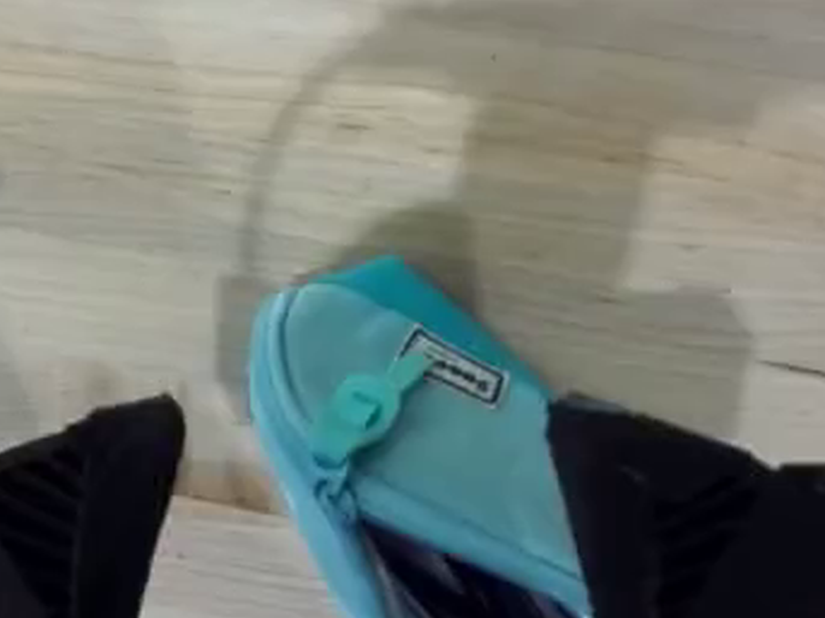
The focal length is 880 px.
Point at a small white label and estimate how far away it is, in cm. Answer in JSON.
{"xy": [460, 371], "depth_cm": 27.0}
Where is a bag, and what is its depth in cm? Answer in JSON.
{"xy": [398, 402], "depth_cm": 23.9}
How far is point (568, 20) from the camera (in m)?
0.283
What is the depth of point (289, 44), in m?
0.297
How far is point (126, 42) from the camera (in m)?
0.304
